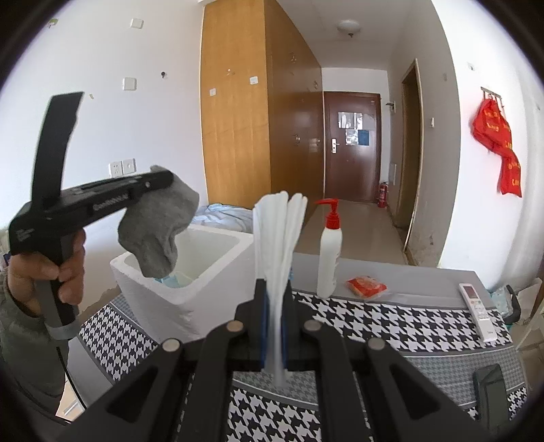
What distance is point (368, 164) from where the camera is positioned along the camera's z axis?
332.3 centimetres

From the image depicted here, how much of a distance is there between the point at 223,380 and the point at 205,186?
1.77m

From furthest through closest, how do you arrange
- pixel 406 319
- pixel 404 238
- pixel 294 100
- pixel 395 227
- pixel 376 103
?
pixel 376 103, pixel 395 227, pixel 404 238, pixel 294 100, pixel 406 319

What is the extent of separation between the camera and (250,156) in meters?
1.44

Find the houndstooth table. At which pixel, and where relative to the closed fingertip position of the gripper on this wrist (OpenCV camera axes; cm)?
(390, 326), offset (21.9, 14.0, 18.3)

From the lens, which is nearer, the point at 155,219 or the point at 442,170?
the point at 155,219

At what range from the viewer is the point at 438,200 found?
1.18m

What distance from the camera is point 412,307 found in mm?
343

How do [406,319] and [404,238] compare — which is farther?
[404,238]

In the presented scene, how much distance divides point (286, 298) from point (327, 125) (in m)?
3.88

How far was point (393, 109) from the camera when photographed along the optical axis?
2484 millimetres

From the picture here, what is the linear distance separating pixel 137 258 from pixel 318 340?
0.21 meters

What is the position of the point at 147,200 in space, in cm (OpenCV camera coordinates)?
(-13.0, -3.2, 18.7)

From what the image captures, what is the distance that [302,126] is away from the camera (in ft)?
6.79

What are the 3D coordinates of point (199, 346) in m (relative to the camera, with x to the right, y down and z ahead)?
(-0.030, 0.047, 0.073)

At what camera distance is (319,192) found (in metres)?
3.40

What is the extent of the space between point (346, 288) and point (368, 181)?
3.55 m

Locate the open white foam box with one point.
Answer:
(190,272)

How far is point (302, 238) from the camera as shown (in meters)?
2.35
